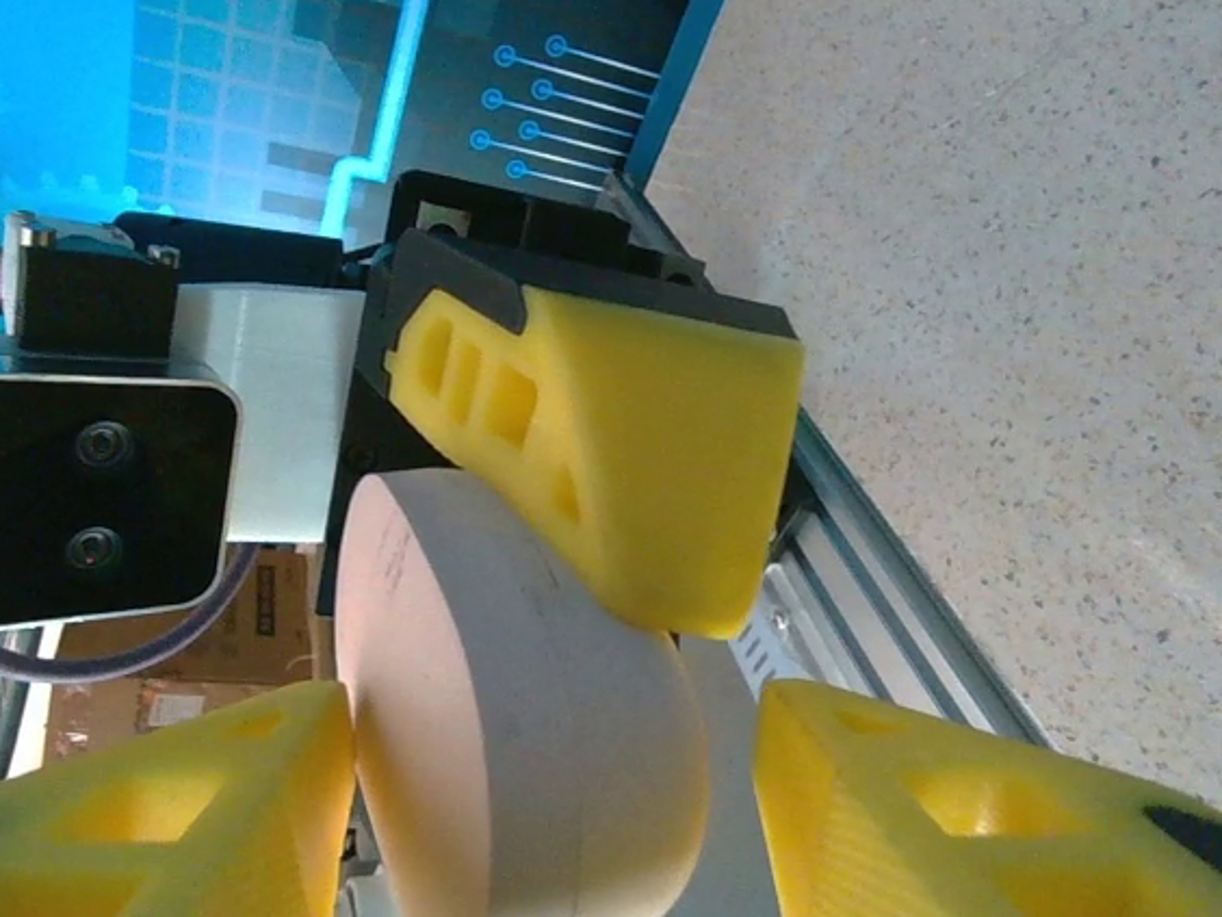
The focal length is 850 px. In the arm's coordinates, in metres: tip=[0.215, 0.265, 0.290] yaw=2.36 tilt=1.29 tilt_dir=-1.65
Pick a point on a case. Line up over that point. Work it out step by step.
Case: at (538, 725)
Spot straight below the gripper: (553, 720)
Error right in the picture ≈ 0.021 m
Error up in the picture ≈ -0.001 m
Picture right, in the arm's axes = (cos(yaw), sin(yaw)) = (cos(2.36), sin(2.36)) = (-0.710, 0.704)
Picture up, in the arm's axes = (-sin(yaw), cos(yaw)) = (-0.704, -0.710)
Move = error right × picture right + error up × picture up = 0.021 × (-0.710, 0.704) + (-0.001) × (-0.704, -0.710) = (-0.014, 0.015) m
Target = tip + move = (0.215, 0.265) + (-0.014, 0.015) = (0.201, 0.280) m
Length of the move = √((-0.014)² + 0.015²) = 0.021 m
Lined up to begin with (within 0.02 m)? 0.021 ≥ 0.02, so no
